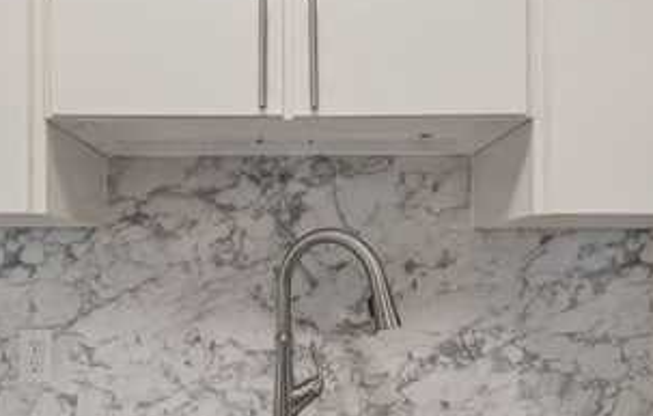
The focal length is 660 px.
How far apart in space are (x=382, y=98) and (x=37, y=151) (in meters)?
0.54

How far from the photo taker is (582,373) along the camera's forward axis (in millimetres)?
1353

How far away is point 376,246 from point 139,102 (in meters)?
0.57

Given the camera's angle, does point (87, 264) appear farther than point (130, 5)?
Yes

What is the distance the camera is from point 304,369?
51.9 inches

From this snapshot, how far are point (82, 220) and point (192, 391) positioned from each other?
411 mm

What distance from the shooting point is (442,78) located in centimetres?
104

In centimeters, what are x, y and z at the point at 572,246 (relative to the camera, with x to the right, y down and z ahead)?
(50, 8, 138)

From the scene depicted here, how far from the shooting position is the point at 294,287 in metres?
1.33

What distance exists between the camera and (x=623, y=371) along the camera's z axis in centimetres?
136

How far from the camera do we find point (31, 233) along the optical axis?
131 cm

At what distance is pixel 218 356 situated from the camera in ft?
4.29

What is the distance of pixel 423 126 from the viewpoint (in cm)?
115

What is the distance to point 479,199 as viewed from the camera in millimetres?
1323

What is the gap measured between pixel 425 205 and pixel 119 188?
24.7 inches

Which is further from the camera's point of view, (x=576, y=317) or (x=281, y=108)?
(x=576, y=317)

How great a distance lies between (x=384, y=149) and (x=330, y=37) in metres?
0.36

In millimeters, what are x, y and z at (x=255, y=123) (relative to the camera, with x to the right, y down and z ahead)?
(-121, -136, 1104)

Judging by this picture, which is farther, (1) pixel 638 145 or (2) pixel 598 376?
(2) pixel 598 376

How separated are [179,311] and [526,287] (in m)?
0.71

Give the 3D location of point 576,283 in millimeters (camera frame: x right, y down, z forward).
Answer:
(506, 159, 1370)
